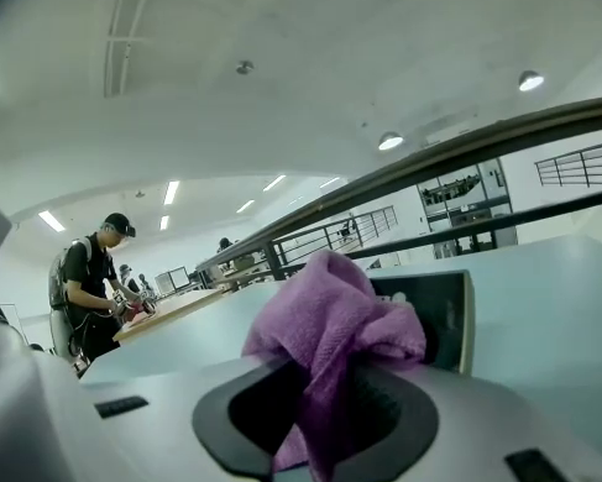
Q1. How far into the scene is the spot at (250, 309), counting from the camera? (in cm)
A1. About 52.5 cm

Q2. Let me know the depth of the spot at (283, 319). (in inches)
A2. About 3.8 in

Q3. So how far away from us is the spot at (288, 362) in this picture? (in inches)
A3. About 3.2 in

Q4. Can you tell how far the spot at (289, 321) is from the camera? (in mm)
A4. About 95 mm

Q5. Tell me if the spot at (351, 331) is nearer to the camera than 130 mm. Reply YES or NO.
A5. YES

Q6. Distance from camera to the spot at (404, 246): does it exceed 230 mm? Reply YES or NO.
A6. YES

